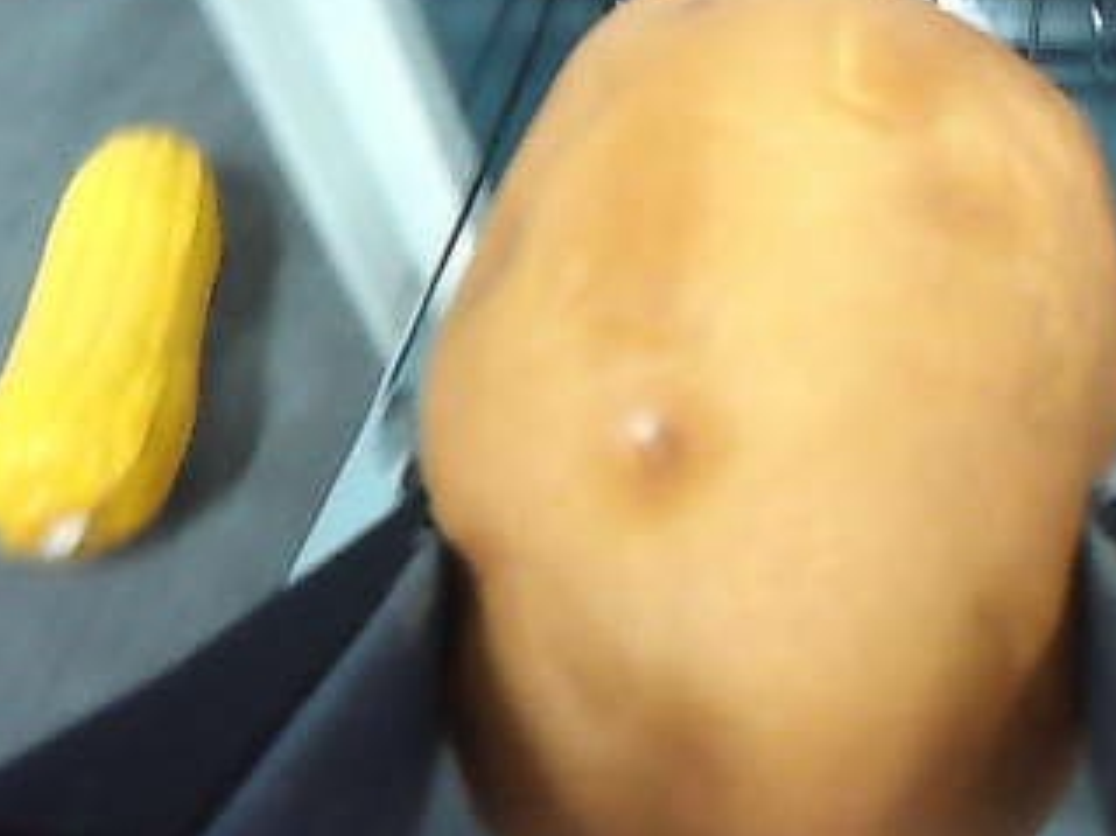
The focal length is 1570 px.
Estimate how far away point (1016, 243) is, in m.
0.117
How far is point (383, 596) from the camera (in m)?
0.106
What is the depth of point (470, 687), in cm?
11.5
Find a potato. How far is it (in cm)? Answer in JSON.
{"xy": [774, 400], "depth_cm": 10.5}
